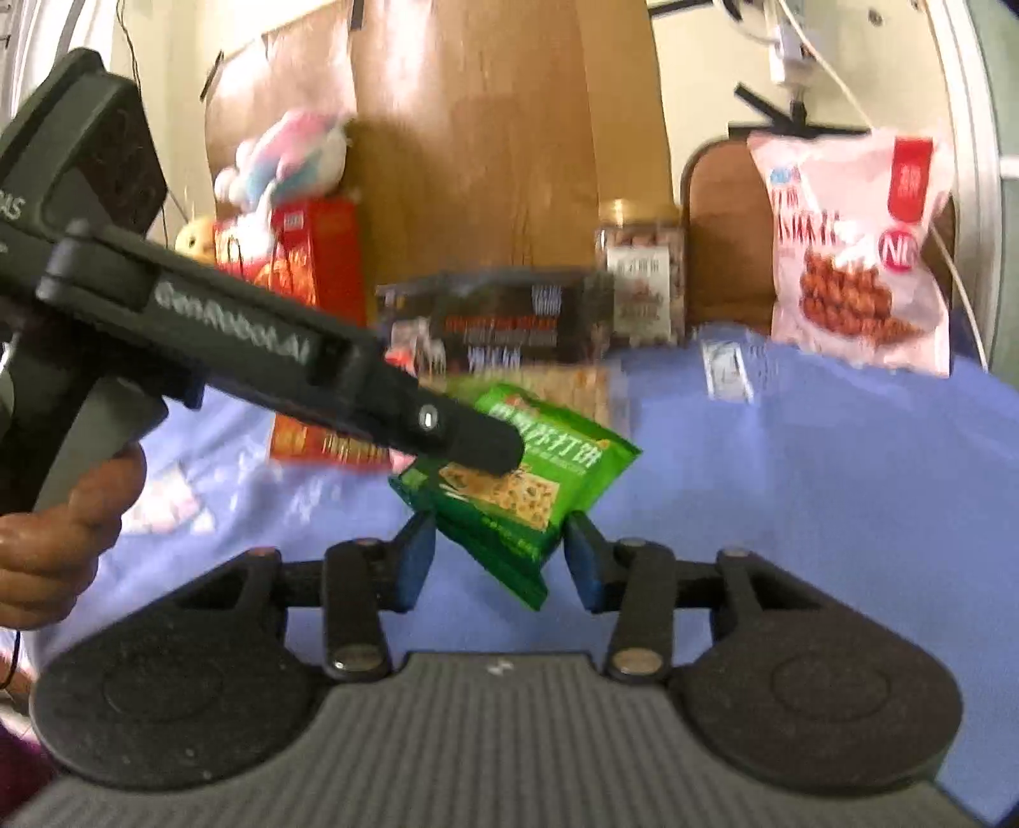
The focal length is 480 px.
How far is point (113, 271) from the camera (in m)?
0.065
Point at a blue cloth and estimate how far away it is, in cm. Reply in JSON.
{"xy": [876, 484], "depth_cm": 18.7}
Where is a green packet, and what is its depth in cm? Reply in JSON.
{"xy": [507, 521], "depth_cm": 13.4}
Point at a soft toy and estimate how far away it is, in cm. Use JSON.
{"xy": [299, 159], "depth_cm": 48.0}
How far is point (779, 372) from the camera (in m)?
0.333
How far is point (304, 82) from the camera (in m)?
0.554
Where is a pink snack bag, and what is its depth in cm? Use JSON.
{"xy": [854, 205], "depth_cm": 31.1}
